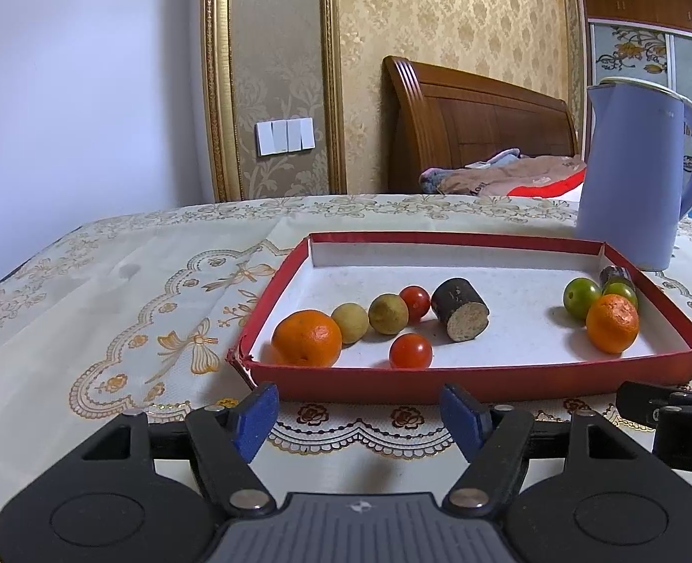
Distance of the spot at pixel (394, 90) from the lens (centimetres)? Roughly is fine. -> Roughly 119 cm.
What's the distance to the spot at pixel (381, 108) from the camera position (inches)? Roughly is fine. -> The camera is 47 in from the spot at pixel (381, 108).
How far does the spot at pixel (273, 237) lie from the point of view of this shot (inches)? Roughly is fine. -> The spot at pixel (273, 237) sits about 18 in away.
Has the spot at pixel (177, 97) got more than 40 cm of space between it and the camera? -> yep
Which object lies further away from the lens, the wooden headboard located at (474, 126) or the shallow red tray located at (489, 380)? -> The wooden headboard, it's more distant.
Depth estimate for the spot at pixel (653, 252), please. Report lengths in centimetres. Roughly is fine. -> Roughly 35 cm from the viewpoint.
